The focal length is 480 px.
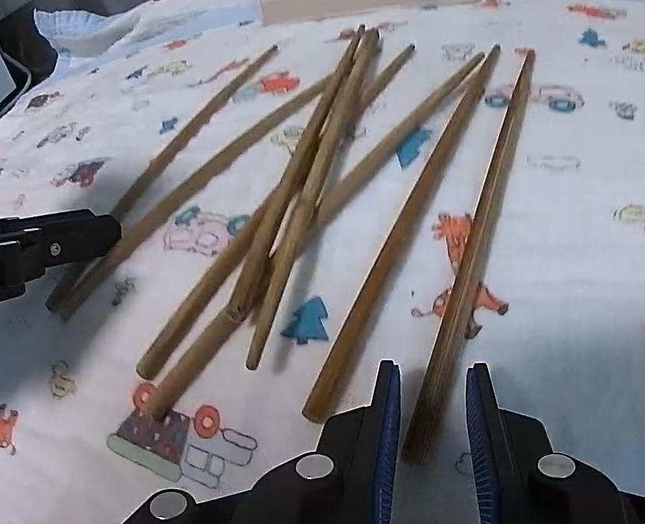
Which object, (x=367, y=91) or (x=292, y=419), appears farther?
(x=367, y=91)

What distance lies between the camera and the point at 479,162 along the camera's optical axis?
0.626ft

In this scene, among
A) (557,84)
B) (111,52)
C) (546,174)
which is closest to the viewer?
(546,174)

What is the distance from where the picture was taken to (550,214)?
161mm

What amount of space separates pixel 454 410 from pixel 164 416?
9.5 centimetres

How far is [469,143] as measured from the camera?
0.660 ft

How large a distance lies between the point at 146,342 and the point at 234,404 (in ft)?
0.17

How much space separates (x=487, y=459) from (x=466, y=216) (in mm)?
113

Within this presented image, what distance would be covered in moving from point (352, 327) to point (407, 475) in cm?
5.1

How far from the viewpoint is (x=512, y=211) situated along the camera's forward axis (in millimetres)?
167

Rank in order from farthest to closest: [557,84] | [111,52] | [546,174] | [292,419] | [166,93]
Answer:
[111,52] > [166,93] > [557,84] > [546,174] > [292,419]

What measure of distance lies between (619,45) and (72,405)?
349 millimetres

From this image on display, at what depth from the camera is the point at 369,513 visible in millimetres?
65

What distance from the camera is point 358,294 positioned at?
0.16m

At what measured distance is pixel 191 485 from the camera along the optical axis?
131 mm

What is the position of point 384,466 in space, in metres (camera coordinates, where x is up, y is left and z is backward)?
(-0.036, -0.010, -0.078)

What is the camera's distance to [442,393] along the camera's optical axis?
128mm

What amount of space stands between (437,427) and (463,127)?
0.14 meters

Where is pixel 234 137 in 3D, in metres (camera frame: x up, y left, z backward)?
(0.068, 0.051, -0.258)

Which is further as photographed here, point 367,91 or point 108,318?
point 367,91

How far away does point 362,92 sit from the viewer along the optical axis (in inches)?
9.77

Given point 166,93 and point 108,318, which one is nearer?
point 108,318

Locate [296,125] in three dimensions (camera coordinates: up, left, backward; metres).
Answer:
(0.072, 0.015, -0.248)
